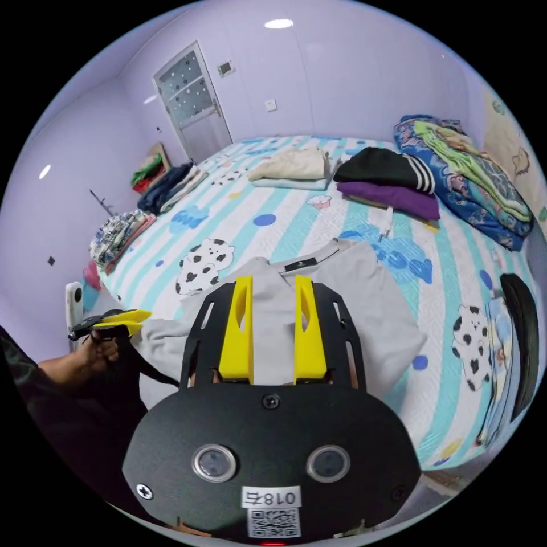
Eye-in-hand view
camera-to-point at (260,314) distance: 29.8 cm
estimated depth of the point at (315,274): 32.5 cm
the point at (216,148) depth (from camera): 153.6 cm
